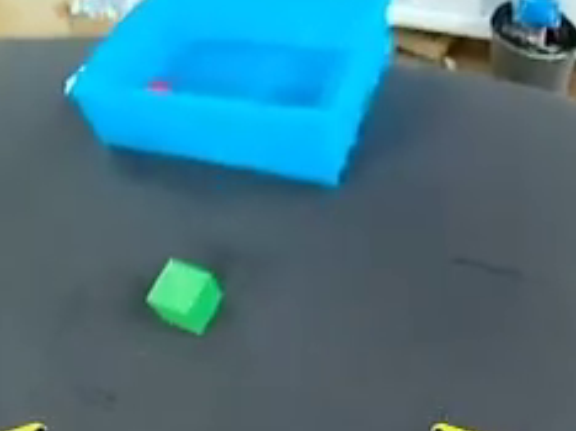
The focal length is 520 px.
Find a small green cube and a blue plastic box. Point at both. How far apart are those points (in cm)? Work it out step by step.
Small green cube: at (183, 294), depth ≈ 30.6 cm
Blue plastic box: at (232, 72), depth ≈ 45.6 cm
Gap in the image plane ≈ 19.0 cm
Depth gap = 45.6 - 30.6 = 15.0 cm
Straight-line distance = √(gap in the image plane² + depth gap²) = √(19.0² + 15.0²) = 24.2 cm
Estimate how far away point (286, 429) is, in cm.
27.7
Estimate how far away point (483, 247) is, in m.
0.311
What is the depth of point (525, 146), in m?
0.346
